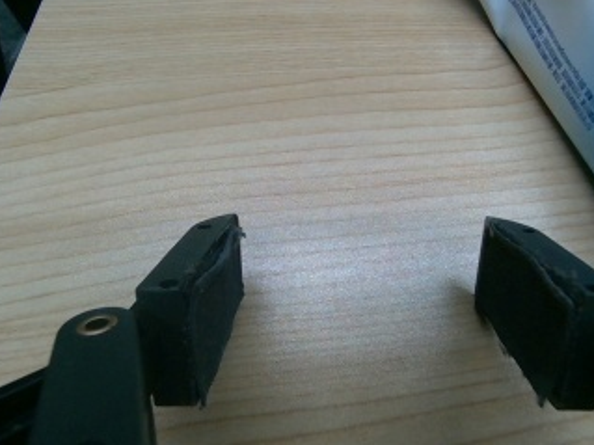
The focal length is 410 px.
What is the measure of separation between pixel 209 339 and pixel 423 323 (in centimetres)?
5.6

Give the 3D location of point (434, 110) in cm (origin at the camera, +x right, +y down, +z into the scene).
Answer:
(4.8, -3.9, 13.7)

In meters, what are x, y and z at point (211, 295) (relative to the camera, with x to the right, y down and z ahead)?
(-0.015, 0.013, 0.075)

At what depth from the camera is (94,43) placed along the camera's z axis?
0.162m

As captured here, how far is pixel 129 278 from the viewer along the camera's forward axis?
11.2cm

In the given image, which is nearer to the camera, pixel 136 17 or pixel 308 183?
pixel 308 183

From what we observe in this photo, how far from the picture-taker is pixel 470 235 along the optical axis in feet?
0.370

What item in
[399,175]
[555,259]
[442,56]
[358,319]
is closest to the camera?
[555,259]

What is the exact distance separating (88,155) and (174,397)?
94 mm

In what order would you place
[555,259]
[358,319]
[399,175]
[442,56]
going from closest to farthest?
1. [555,259]
2. [358,319]
3. [399,175]
4. [442,56]

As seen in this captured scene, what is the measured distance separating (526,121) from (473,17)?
0.059 meters

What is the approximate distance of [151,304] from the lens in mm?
66

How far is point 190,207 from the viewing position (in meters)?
0.122

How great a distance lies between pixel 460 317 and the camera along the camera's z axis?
10.1 centimetres

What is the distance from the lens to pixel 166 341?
2.64 inches

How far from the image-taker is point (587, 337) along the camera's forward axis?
0.202ft

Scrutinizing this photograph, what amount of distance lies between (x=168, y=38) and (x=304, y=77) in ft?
0.192

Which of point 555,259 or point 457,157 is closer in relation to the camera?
point 555,259

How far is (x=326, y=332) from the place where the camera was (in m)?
0.102

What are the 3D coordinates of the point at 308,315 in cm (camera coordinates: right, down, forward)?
(0.3, 2.4, 10.4)

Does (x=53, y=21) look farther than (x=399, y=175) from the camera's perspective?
Yes

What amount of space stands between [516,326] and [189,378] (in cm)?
6.1
